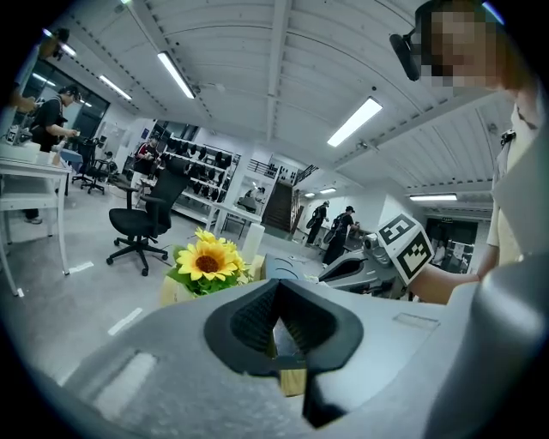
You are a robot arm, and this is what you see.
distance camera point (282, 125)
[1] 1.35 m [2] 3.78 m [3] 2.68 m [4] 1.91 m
3

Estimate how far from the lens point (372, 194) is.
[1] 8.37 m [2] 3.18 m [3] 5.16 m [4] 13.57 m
2

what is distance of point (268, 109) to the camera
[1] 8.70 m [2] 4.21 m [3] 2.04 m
3

